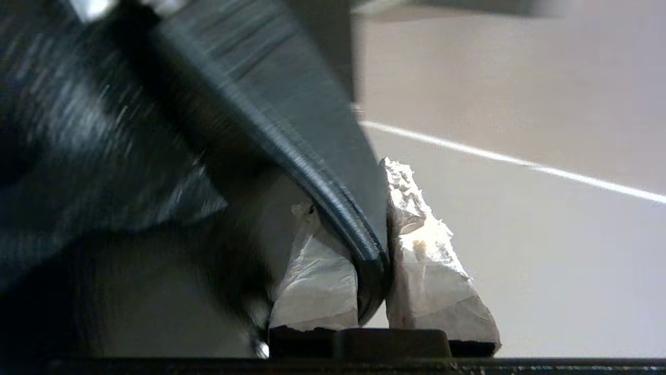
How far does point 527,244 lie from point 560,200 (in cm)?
6.8

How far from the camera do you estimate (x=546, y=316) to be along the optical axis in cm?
36.7

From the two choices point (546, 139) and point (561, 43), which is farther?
point (546, 139)

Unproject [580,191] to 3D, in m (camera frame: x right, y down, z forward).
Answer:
(0.295, 0.003, 0.397)

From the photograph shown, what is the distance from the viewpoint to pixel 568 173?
40.8cm

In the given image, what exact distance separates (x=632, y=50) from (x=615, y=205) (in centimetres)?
22.7

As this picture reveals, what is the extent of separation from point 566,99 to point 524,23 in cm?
10.2

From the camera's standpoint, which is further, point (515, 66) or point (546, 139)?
point (546, 139)

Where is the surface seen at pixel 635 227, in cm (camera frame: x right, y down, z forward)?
(34.0, 4.4, 37.5)

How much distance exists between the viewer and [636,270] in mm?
359

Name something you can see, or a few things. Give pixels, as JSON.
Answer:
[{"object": "dark handle", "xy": [333, 172]}]

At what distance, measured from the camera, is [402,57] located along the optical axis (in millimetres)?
320

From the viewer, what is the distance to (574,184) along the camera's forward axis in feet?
1.315

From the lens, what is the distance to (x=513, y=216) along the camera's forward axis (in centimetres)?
40.7

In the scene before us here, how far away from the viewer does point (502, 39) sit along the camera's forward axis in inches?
10.30

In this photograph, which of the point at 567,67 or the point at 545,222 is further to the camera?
the point at 545,222

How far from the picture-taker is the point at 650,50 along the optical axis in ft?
0.754

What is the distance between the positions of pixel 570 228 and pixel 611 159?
0.284 ft
